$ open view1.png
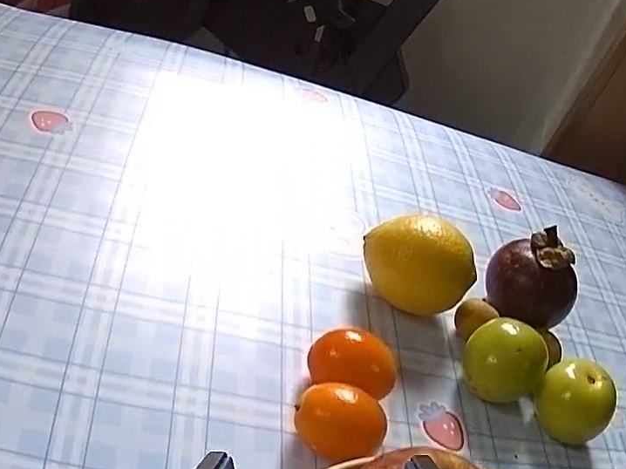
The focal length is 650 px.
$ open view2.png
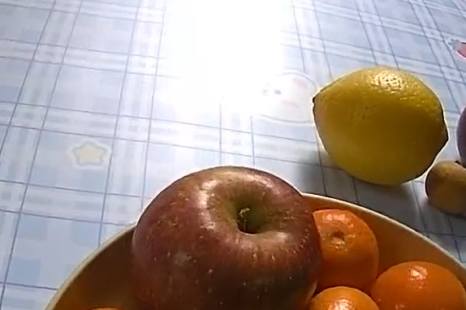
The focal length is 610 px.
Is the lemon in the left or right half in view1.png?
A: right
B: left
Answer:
A
